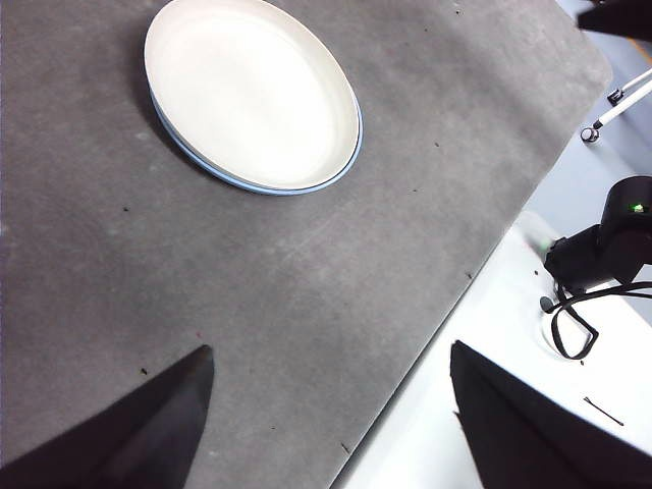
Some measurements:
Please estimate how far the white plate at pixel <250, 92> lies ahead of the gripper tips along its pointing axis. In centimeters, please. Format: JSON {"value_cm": 36.3}
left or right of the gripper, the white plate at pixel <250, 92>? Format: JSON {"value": "left"}
